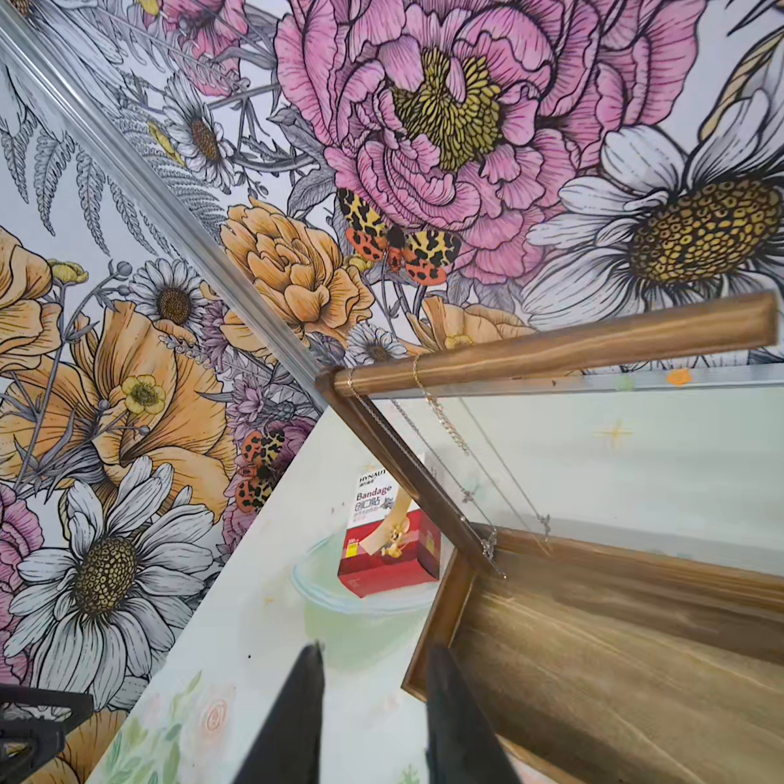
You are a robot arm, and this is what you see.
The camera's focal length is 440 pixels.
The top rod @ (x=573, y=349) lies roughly 13.8 cm from the fingertips.
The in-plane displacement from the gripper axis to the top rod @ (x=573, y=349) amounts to 8.1 cm to the right and 2.8 cm up.
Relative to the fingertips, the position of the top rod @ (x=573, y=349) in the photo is higher.
